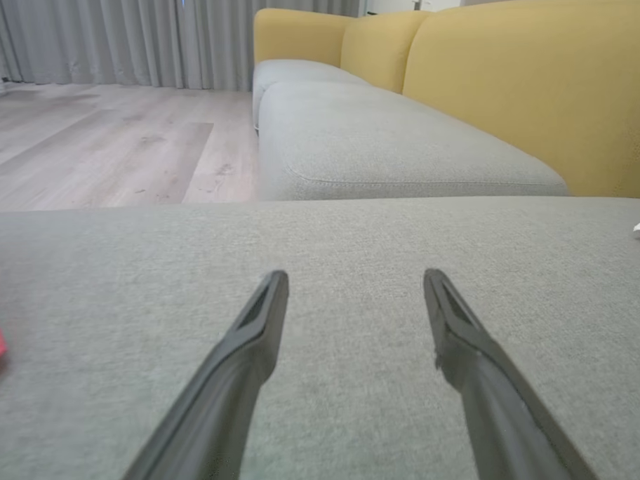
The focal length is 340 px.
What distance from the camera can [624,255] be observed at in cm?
27.0

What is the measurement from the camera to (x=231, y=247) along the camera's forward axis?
0.248 metres

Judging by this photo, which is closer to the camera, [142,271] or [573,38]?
[142,271]

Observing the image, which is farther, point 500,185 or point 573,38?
point 573,38

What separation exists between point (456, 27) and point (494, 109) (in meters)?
0.410

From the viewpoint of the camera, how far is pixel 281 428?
0.436ft

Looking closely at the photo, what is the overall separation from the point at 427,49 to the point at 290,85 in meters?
0.540

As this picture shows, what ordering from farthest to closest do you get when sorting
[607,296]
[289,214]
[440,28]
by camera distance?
1. [440,28]
2. [289,214]
3. [607,296]

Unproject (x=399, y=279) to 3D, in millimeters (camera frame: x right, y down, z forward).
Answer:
(52, 26, 220)

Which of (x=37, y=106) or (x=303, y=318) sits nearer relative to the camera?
(x=303, y=318)

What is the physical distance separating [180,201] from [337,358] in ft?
3.725

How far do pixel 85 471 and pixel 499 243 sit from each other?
0.285m

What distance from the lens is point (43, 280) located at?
20.8cm

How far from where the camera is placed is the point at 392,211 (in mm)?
318

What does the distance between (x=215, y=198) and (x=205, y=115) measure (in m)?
1.310

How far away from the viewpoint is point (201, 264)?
0.746ft

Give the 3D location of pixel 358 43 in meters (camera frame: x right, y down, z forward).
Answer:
(0.234, -1.166, 2.049)

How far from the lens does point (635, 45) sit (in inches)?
20.94

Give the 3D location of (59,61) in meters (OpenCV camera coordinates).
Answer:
(-2.123, -1.459, 2.955)

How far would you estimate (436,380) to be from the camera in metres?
0.153

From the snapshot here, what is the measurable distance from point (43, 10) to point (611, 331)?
3940 mm

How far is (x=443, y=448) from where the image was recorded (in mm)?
127

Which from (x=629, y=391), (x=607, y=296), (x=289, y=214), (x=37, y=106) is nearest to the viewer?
(x=629, y=391)
